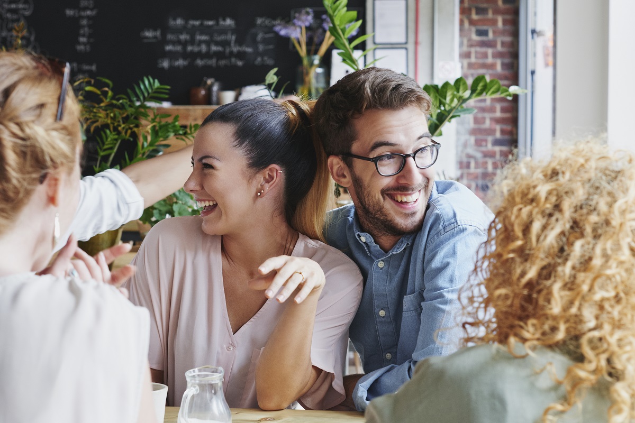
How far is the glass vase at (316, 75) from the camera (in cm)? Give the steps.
Opposite edges: (313, 54), (313, 99)
Real size: about 34.1 cm
Size in the image = 99 - 54 = 45 px
Focal length: about 620 px
Depth = focal length * real size / size in the image = 620 * 34.1 / 45 = 469.8 cm
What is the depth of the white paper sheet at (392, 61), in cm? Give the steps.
Opposite edges: (374, 64), (407, 63)
Real size: about 26.3 cm
Size in the image = sqrt((407 - 374)^2 + (64 - 63)^2) = 33 px
Depth = focal length * real size / size in the image = 620 * 26.3 / 33 = 494.1 cm
